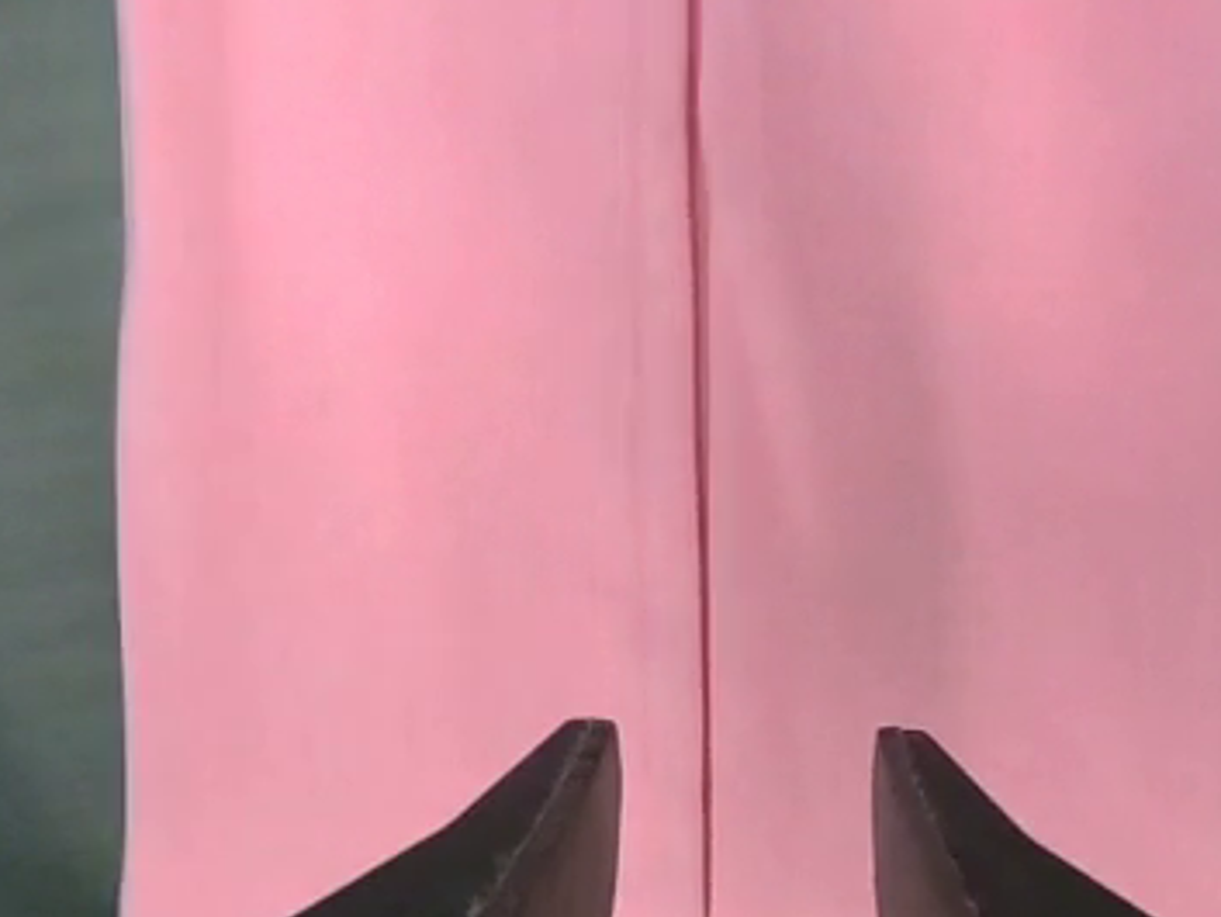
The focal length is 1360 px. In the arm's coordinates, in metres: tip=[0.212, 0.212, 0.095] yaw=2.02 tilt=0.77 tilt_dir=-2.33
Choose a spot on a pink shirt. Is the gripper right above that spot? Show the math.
Pink shirt: at (1035, 295)
Spot straight below the gripper: (896, 639)
Offset right in the image ~ 0.021 m
Offset up in the image ~ 0.054 m
Image right, in the arm's axes = (cos(yaw), sin(yaw)) = (cos(2.02), sin(2.02)) = (-0.434, 0.901)
Image up, in the arm's axes = (-sin(yaw), cos(yaw)) = (-0.901, -0.434)
Move = offset right * image right + offset up * image up = 0.021 * (-0.434, 0.901) + 0.054 * (-0.901, -0.434) = (-0.058, -0.005) m
Goal = tip + move = (0.212, 0.212) + (-0.058, -0.005) = (0.154, 0.207) m
Length of the move = sqrt((-0.058)**2 + (-0.005)**2) = 0.058 m
Lined up (within 0.02 m)? 0.058 >= 0.02, so no
